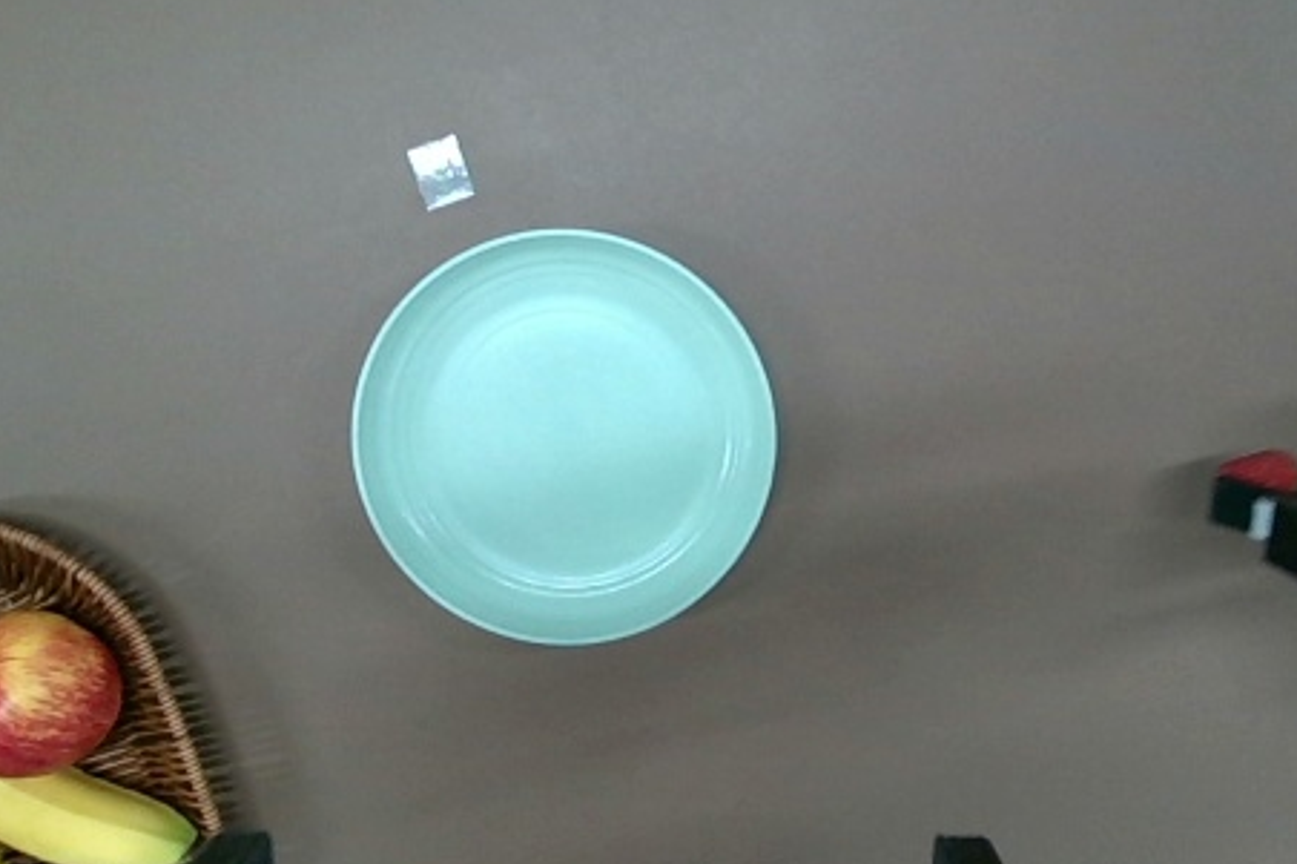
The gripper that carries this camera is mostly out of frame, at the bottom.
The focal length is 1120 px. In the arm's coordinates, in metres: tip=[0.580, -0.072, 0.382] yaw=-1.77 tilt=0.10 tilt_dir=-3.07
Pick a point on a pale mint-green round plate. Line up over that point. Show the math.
Pale mint-green round plate: pixel (563, 432)
Going straight down, the gripper lands at: (635, 421)
Error right in the picture ≈ -0.036 m
Error up in the picture ≈ -0.004 m
Picture right, in the arm's axes = (cos(yaw), sin(yaw)) = (cos(-1.77), sin(-1.77)) = (-0.198, -0.980)
Picture up, in the arm's axes = (-sin(yaw), cos(yaw)) = (0.980, -0.198)
Move = error right · picture right + error up · picture up = -0.036 · (-0.198, -0.980) + (-0.004) · (0.980, -0.198) = (0.003, 0.036) m
New position = tip + move = (0.580, -0.072) + (0.003, 0.036) = (0.583, -0.036) m
Distance to move = √(0.003² + 0.036²) = 0.036 m
Lined up before the move (within 0.02 m)? 0.036 ≥ 0.02, so no
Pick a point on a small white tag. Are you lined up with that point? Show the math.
Small white tag: pixel (443, 173)
Going straight down, the gripper lands at: (635, 421)
Error right in the picture ≈ -0.088 m
Error up in the picture ≈ 0.120 m
Picture right, in the arm's axes = (cos(yaw), sin(yaw)) = (cos(-1.77), sin(-1.77)) = (-0.198, -0.980)
Picture up, in the arm's axes = (-sin(yaw), cos(yaw)) = (0.980, -0.198)
Move = error right · picture right + error up · picture up = -0.088 · (-0.198, -0.980) + 0.120 · (0.980, -0.198) = (0.135, 0.062) m
New position = tip + move = (0.580, -0.072) + (0.135, 0.062) = (0.715, -0.010) m
Distance to move = √(0.135² + 0.062²) = 0.149 m
Lined up (within 0.02 m)? 0.149 ≥ 0.02, so no
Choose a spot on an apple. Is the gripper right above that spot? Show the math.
Apple: pixel (21, 698)
Going straight down, the gripper lands at: (635, 421)
Error right in the picture ≈ -0.271 m
Error up in the picture ≈ -0.105 m
Picture right, in the arm's axes = (cos(yaw), sin(yaw)) = (cos(-1.77), sin(-1.77)) = (-0.198, -0.980)
Picture up, in the arm's axes = (-sin(yaw), cos(yaw)) = (0.980, -0.198)
Move = error right · picture right + error up · picture up = -0.271 · (-0.198, -0.980) + (-0.105) · (0.980, -0.198) = (-0.049, 0.286) m
New position = tip + move = (0.580, -0.072) + (-0.049, 0.286) = (0.531, 0.214) m
Distance to move = √((-0.049)² + 0.286²) = 0.290 m
Lined up (within 0.02 m)? 0.290 ≥ 0.02, so no
